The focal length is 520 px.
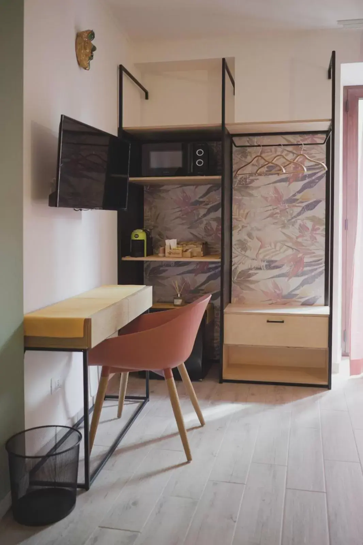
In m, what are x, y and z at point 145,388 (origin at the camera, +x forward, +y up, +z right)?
(3.60, -0.81, -0.25)

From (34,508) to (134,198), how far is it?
2630mm

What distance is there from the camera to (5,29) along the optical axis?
2.09 m

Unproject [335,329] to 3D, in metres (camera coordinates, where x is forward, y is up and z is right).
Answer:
(4.16, -0.46, 1.24)

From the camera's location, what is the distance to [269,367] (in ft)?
13.5

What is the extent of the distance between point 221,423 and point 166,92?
2727 mm

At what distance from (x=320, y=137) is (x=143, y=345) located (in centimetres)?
244

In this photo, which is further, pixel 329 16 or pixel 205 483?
pixel 329 16

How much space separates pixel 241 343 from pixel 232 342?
7 centimetres

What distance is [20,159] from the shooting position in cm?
214

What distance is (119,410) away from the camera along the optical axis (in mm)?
3072

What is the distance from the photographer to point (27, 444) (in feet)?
7.30

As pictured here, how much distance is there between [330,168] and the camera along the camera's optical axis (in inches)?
151

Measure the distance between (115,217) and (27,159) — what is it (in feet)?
4.74

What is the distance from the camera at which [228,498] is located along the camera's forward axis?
2.17 meters

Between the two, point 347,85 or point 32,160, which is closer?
point 32,160

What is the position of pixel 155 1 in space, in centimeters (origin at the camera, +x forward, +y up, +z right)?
(334, 176, -17)

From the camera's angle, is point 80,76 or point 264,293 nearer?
point 80,76

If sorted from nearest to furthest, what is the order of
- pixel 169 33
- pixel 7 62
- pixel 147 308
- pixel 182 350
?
1. pixel 7 62
2. pixel 182 350
3. pixel 147 308
4. pixel 169 33

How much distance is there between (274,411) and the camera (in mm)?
3201

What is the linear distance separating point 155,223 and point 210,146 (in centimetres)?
82

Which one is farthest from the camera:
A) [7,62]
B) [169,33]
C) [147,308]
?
[169,33]

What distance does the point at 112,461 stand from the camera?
2.50 m
